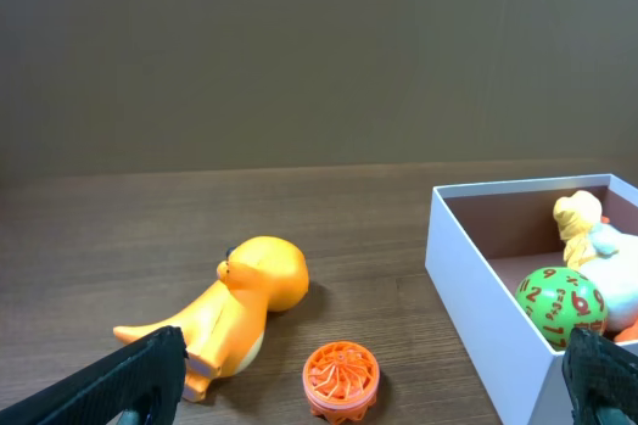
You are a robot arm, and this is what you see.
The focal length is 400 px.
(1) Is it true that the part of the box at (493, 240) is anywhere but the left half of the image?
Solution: yes
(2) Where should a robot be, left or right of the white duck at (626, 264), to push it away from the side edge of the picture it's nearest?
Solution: right
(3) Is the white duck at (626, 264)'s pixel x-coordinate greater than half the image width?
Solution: yes
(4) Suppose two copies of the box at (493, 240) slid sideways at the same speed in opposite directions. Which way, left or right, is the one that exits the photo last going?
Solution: left
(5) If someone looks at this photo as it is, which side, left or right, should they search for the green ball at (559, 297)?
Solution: right
